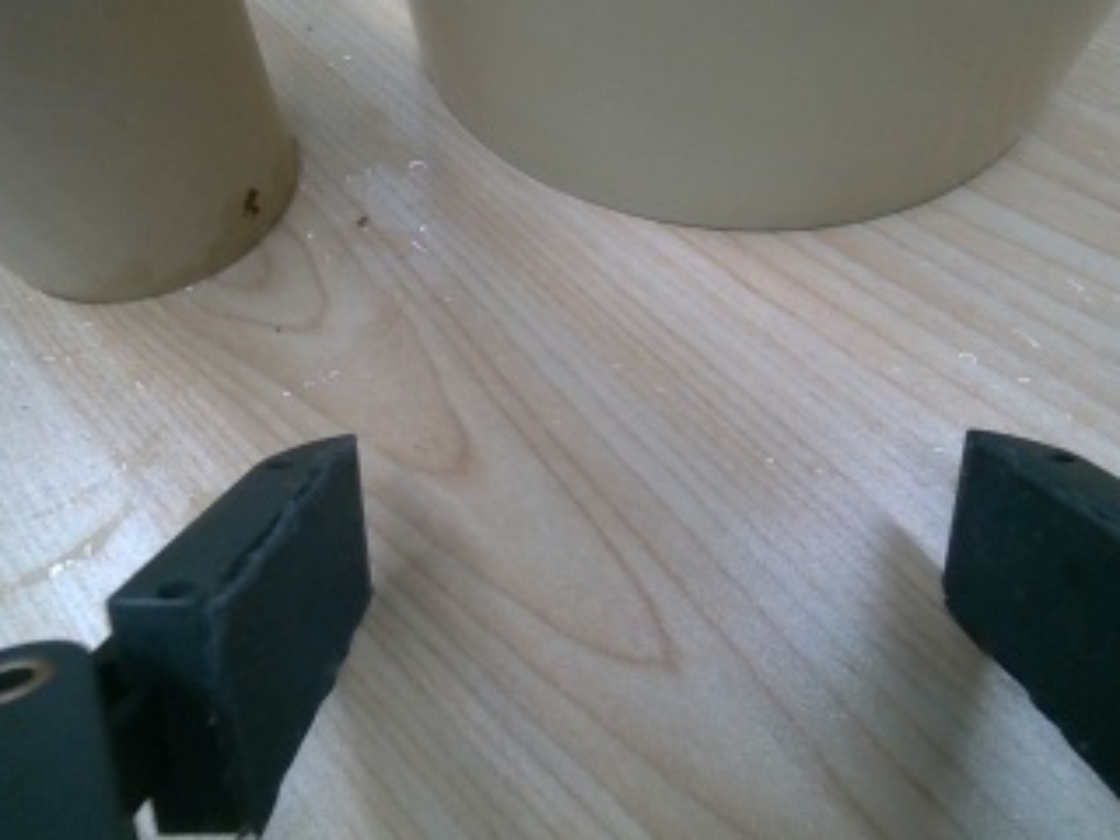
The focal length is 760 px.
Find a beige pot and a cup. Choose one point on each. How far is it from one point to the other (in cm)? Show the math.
Beige pot: at (761, 106), depth ~ 11.0 cm
Cup: at (75, 141), depth ~ 10.0 cm
Offset across the image ~ 9.3 cm
Depth offset = 11.0 - 10.0 = 1.0 cm
Distance = sqrt(offset across the image**2 + depth offset**2) = sqrt(9.3**2 + 1.0**2) = 9.4 cm
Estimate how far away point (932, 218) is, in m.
0.133
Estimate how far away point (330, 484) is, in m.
0.077
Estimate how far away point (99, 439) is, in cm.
11.3
